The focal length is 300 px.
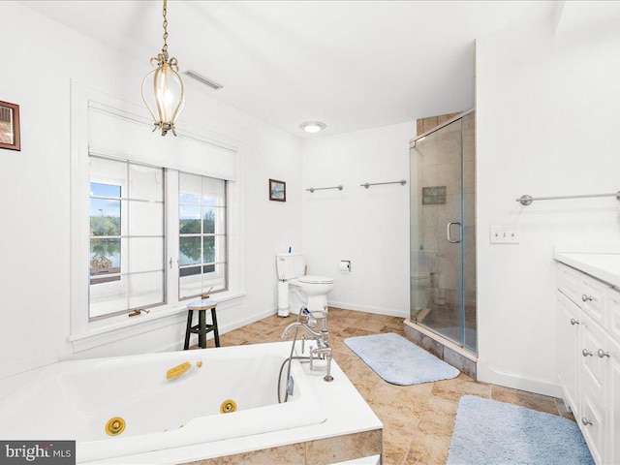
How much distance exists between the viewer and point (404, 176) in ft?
12.2

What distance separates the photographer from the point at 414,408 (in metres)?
1.84

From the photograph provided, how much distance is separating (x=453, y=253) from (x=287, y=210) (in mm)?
2138

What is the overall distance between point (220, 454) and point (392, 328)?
2576mm

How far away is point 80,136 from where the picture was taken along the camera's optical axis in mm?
2021

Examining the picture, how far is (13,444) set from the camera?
3.96ft

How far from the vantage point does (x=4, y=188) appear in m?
1.70

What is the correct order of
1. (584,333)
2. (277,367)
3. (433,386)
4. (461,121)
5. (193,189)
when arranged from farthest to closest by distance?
(193,189), (461,121), (433,386), (277,367), (584,333)

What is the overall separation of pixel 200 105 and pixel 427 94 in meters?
2.19

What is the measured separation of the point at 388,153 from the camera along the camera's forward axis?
12.5ft

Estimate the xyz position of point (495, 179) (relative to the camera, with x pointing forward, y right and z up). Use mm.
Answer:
(2096, 1278, 364)

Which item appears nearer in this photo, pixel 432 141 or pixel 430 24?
pixel 430 24

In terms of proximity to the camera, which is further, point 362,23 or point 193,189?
point 193,189

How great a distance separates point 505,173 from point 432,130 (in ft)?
3.26

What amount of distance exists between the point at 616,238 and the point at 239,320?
122 inches

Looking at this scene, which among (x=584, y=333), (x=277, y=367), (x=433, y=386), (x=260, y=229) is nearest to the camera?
(x=584, y=333)

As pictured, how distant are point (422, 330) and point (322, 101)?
2.46 metres

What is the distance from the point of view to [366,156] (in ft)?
13.0

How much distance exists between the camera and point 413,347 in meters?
2.73

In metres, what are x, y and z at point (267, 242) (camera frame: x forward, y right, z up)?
(3.71, -0.51, -0.12)

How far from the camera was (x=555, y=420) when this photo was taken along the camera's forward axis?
1.67 meters

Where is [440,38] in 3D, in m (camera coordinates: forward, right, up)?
(2.13, 0.91, 1.36)

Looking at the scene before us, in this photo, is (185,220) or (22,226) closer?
(22,226)
